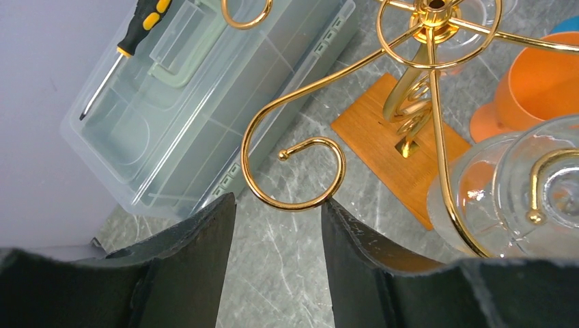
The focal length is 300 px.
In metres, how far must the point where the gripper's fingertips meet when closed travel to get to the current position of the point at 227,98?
0.227

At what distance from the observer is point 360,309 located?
7.0 cm

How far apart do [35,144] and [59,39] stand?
166 mm

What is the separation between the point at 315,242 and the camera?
47.0 cm

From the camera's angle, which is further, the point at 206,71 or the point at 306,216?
the point at 306,216

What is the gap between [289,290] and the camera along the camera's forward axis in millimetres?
473

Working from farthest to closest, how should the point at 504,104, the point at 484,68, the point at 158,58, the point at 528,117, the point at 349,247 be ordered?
the point at 484,68 → the point at 158,58 → the point at 504,104 → the point at 528,117 → the point at 349,247

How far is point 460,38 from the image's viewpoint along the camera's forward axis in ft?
0.909

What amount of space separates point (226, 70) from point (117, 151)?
0.545ft

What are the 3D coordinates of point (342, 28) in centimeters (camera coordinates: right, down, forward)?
(7.3, -18.6, 39.7)

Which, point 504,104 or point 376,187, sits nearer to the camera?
point 504,104

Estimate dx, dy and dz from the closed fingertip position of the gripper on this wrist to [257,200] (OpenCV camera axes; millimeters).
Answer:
(-49, 43, 365)

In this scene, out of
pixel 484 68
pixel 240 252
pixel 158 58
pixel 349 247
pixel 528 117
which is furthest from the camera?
pixel 240 252

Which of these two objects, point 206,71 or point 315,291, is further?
point 315,291

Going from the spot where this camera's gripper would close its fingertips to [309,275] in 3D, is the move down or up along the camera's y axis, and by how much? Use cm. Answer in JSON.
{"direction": "down", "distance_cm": 15.6}

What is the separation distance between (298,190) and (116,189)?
0.264 meters

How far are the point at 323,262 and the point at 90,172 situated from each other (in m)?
0.448

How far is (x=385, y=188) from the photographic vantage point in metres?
0.446

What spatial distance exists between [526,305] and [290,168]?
472 millimetres

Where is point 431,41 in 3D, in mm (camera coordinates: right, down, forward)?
(73, -64, 151)

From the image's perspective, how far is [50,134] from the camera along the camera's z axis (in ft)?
1.465

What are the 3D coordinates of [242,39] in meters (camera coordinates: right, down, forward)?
(-0.051, -0.139, 0.324)

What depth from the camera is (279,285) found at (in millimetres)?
480

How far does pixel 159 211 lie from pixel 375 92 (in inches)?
14.23

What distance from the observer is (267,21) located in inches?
12.76

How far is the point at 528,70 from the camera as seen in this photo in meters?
0.302

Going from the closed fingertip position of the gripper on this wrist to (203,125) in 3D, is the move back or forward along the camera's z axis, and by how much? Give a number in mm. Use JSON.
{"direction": "forward", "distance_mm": 192}
